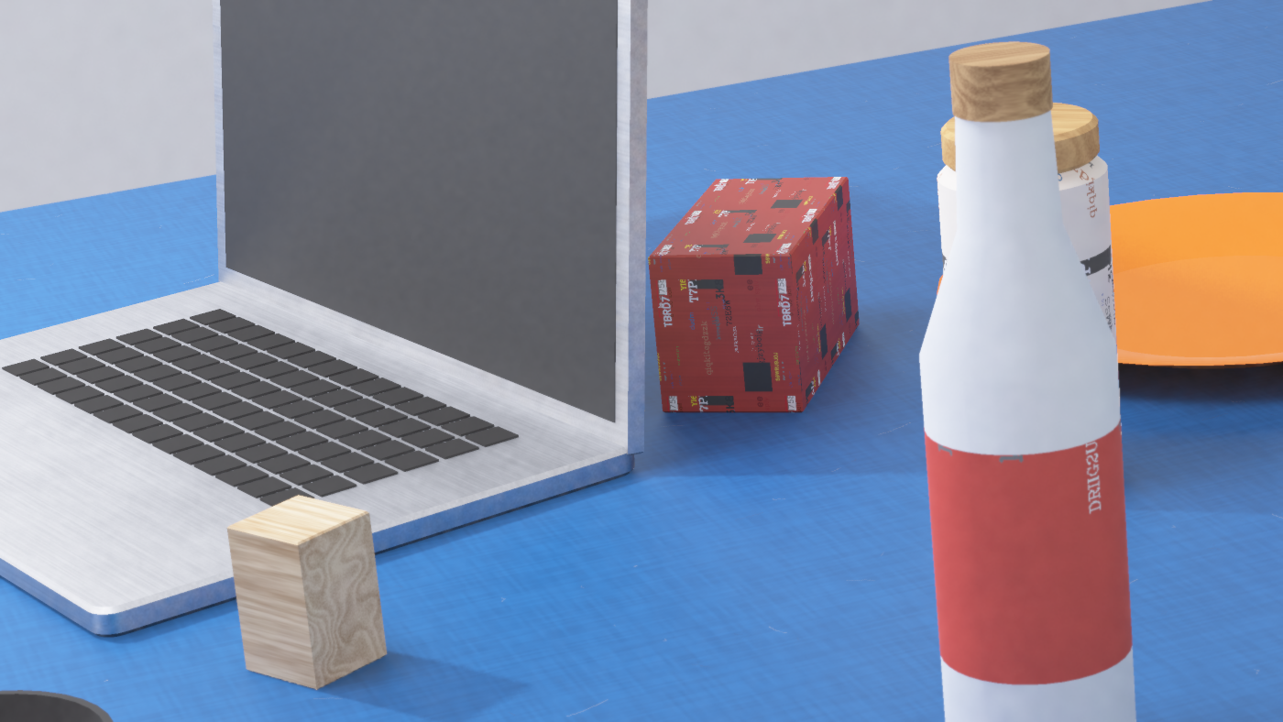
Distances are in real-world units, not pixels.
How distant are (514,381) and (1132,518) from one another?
288 mm

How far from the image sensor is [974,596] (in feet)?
3.502

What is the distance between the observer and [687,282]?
1.447 metres

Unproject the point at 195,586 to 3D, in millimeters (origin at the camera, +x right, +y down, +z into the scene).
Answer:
(-166, 84, 1297)

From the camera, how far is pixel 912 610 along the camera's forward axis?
48.76 inches

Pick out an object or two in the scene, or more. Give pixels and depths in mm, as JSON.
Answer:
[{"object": "laptop", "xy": [355, 304], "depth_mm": 1567}, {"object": "bottle", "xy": [1023, 426], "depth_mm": 1043}]

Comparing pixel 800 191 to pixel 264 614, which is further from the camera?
pixel 800 191

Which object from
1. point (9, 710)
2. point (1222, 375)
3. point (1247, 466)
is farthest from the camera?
point (1222, 375)

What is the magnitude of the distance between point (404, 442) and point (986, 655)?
0.413 m

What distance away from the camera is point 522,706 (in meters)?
1.189

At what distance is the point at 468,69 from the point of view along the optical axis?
1.458 metres

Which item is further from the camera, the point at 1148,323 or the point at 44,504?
the point at 1148,323

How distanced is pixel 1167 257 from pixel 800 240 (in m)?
0.228

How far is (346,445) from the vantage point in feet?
4.690

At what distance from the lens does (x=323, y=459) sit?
4.641 ft

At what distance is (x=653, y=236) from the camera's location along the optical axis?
1726 mm

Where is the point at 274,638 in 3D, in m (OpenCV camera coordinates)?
(-0.129, 0.097, 1.226)

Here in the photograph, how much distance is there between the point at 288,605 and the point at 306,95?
419 mm
